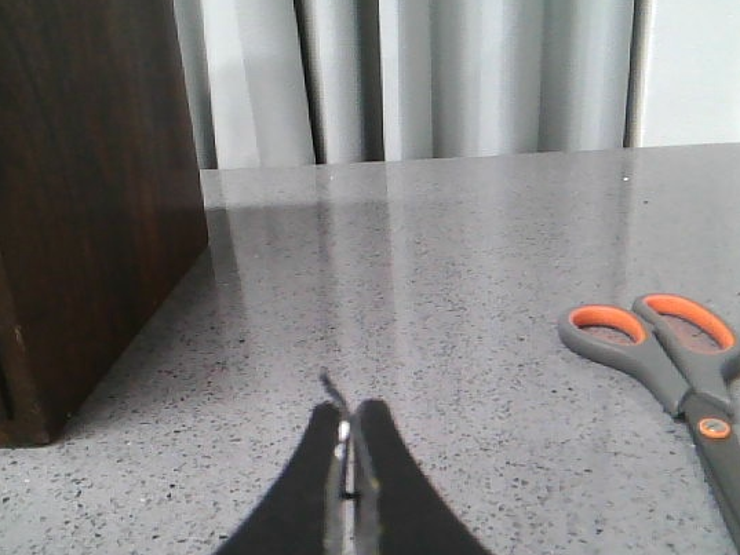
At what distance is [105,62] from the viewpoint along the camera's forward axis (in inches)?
13.43

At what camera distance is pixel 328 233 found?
525 mm

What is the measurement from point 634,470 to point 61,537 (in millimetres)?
206

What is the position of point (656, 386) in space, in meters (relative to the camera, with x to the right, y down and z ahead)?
(0.121, 0.046, 0.292)

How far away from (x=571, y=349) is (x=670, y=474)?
0.093 metres

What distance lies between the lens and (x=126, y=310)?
1.185 feet

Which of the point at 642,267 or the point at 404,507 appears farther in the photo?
the point at 642,267

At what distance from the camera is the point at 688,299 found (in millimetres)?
357

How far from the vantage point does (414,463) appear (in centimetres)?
9.3

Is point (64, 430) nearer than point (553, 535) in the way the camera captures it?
No

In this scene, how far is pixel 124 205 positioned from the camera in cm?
36.1

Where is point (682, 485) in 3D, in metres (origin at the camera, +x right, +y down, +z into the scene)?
(0.111, 0.074, 0.245)

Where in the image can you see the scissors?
(681,362)

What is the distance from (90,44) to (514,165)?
0.449 m

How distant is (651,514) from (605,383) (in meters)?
0.082

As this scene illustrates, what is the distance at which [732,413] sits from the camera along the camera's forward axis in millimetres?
272

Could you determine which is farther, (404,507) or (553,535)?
(553,535)

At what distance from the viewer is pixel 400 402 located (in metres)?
0.301
